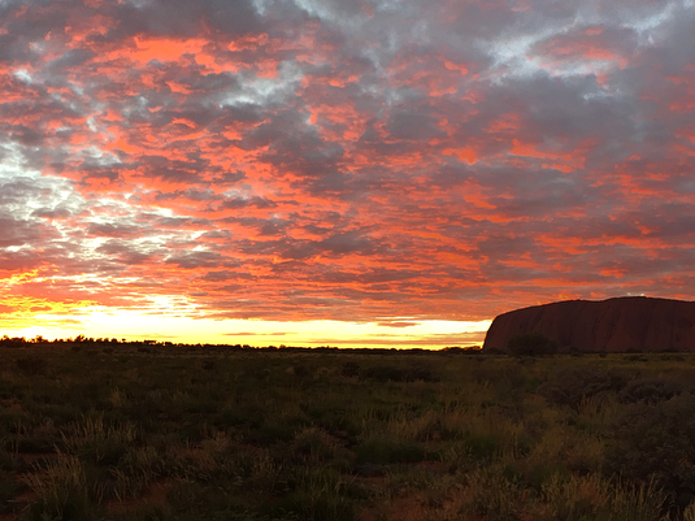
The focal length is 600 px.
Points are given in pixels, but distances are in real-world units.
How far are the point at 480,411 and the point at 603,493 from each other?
9223mm

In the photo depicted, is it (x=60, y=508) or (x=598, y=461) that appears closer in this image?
(x=60, y=508)

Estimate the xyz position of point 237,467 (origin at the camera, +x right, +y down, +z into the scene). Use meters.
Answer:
(-1.83, 3.40, 10.05)

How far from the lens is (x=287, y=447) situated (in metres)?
12.1

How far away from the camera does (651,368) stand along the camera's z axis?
130 ft

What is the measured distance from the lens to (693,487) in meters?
9.23

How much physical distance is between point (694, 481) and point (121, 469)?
29.4ft

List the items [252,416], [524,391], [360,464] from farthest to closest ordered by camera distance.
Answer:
[524,391]
[252,416]
[360,464]

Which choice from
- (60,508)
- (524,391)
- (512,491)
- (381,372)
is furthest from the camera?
(381,372)

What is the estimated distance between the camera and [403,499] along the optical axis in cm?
943

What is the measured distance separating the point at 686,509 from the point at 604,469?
2.19m

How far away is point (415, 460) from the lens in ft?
41.7

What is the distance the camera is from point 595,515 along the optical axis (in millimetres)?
8061

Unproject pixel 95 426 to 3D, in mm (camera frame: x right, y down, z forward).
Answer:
(-5265, 3462, 12577)

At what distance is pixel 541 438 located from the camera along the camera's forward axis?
13.6 meters

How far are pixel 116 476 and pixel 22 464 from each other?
90.4 inches

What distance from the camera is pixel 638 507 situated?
323 inches

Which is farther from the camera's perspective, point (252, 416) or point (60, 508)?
point (252, 416)

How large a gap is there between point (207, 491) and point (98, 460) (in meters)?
3.38

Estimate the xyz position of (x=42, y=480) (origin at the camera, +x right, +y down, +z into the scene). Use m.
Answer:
(-4.69, 3.36, 9.27)

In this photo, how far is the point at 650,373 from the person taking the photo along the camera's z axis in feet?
97.3

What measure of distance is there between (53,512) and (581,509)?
22.4 ft

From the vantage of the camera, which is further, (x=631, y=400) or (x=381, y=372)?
(x=381, y=372)
